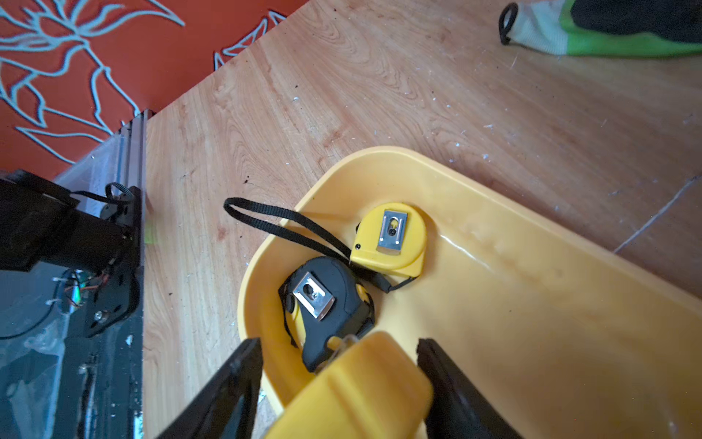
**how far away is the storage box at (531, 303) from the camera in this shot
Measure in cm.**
Approx. 16.7 centimetres

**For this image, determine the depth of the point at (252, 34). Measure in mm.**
Approx. 498 millimetres

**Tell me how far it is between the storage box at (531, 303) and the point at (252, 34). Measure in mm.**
Approx. 604 millimetres

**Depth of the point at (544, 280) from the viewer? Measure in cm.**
Approx. 15.7 centimetres

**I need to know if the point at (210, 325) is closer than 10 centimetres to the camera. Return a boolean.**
False

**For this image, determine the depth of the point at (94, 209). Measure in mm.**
Approx. 381 millimetres

